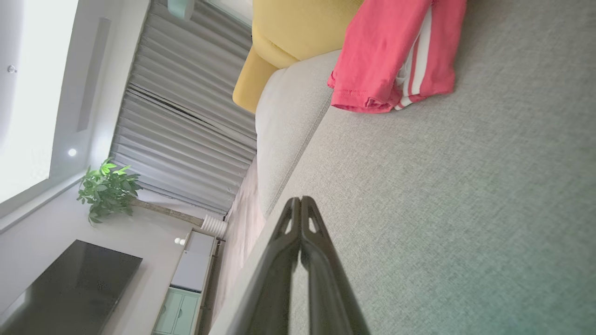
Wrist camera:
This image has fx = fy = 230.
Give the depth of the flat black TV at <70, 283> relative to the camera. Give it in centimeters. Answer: Roughly 201 centimeters.
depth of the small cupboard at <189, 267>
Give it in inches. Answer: The depth is 99 inches.
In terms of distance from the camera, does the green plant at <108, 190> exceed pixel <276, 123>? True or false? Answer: True.
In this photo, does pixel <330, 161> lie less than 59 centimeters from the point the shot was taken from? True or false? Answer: True.
